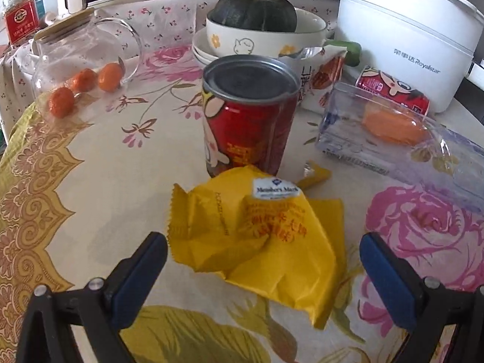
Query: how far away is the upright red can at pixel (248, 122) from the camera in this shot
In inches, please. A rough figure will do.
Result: approximately 4 in
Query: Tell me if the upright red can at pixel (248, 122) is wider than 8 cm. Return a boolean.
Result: false
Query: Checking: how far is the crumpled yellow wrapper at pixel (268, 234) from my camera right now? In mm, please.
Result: approximately 118 mm
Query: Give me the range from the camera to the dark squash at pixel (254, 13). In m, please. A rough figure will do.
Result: approximately 0.20 m
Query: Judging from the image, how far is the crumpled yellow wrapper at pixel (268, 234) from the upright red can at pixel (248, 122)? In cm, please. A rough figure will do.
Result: approximately 6 cm
